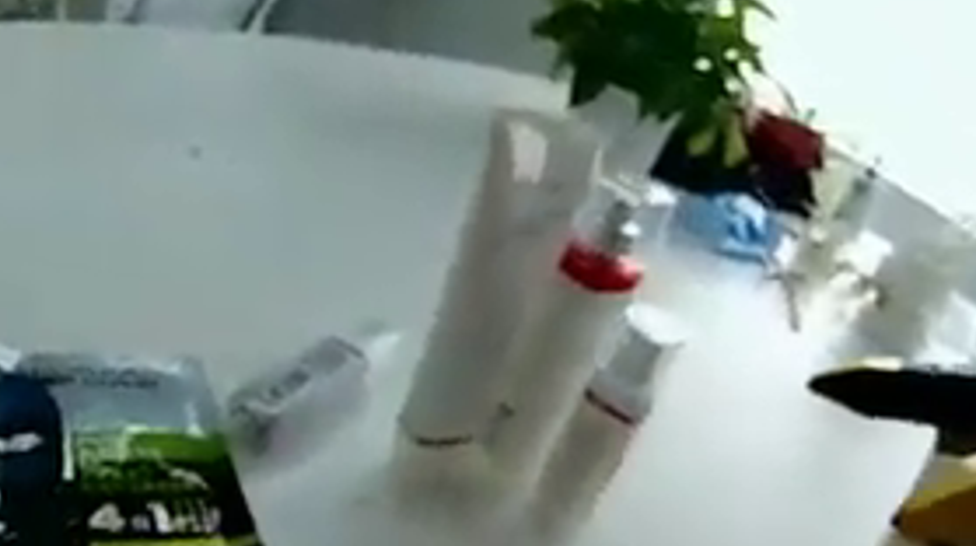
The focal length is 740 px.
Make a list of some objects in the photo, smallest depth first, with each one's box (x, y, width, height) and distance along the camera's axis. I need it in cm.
small white bottle: [532, 308, 154, 206], 31.3 cm
white and red bottle: [486, 182, 158, 294], 32.6 cm
small white bottle: [224, 322, 175, 136], 34.4 cm

